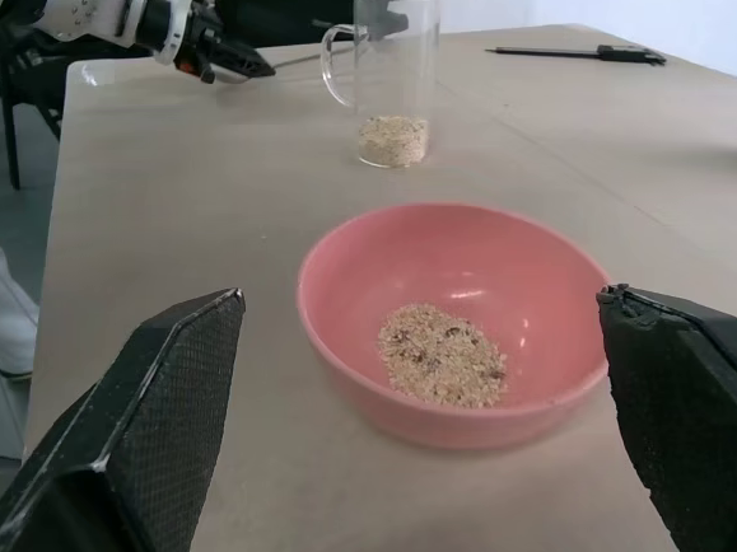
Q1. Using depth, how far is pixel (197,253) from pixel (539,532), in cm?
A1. 24.0

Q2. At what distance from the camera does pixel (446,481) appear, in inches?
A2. 7.8

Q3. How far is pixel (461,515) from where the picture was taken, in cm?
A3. 18.7

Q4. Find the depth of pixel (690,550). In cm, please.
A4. 7.0

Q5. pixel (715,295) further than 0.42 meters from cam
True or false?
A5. False

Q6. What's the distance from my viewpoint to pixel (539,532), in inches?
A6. 7.1

